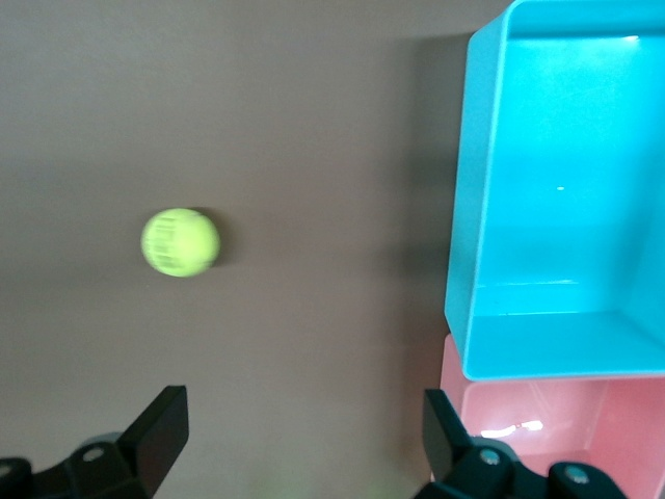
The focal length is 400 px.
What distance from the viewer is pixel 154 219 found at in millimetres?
392

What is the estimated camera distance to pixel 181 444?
142 mm

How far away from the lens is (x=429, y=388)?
0.512m

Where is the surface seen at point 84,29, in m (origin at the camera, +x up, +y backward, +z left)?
(0.197, -0.354, 0.223)

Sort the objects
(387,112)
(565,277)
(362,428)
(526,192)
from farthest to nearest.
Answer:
(362,428) → (565,277) → (526,192) → (387,112)

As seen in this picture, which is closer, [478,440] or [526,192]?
[526,192]

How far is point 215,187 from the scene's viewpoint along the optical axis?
16.17 inches

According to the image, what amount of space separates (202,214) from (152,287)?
10.6cm

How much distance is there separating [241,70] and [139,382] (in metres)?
0.383

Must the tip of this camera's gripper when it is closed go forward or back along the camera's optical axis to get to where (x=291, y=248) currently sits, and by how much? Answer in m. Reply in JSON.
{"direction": "forward", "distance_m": 0.274}

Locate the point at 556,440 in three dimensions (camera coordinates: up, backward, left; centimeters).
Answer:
(-26.3, -55.3, -30.8)

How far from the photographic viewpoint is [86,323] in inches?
18.14

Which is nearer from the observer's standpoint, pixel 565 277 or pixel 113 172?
pixel 113 172

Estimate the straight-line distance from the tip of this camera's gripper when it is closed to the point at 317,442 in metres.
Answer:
0.424

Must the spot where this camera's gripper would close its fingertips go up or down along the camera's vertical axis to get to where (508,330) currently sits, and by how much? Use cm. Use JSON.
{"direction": "down", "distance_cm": 2.9}

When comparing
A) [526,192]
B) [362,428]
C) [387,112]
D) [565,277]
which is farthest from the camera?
[362,428]

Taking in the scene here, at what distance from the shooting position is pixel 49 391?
19.39 inches

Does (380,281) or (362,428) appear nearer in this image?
(380,281)

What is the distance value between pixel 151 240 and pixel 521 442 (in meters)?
0.540

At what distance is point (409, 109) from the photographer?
0.389m

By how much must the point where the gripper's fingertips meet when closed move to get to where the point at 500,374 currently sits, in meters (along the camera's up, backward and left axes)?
(-0.060, -0.222, -0.170)

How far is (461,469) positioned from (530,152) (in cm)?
38.3

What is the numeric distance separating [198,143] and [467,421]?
1.563 feet

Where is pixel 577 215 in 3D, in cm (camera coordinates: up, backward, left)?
(3.9, -43.4, -26.4)

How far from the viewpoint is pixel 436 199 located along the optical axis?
1.385ft

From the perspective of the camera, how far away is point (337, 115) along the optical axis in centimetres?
38.8

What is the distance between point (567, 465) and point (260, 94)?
36.8 cm
